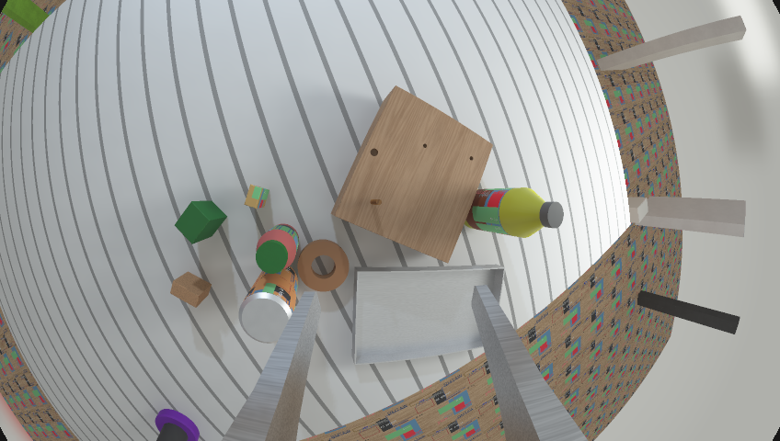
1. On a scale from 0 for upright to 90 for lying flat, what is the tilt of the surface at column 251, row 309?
around 90°
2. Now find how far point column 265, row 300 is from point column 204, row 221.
around 12.0 centimeters
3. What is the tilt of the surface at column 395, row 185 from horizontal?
around 0°
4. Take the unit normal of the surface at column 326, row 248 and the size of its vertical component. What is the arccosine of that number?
around 0°
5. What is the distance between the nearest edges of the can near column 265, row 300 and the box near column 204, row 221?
around 8.4 centimeters
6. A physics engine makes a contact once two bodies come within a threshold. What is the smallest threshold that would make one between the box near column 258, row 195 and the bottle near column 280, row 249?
around 2.9 centimeters
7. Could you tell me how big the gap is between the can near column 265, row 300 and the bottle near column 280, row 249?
around 0.9 centimeters
